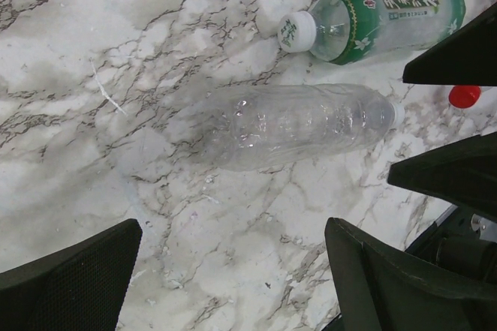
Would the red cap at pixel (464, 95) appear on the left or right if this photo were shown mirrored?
Left

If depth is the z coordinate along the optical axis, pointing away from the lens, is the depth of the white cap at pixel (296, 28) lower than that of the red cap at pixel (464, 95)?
Yes

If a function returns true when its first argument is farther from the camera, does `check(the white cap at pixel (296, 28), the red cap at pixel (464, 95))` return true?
No

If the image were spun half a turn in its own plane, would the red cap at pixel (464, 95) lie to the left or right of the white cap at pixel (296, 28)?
Left

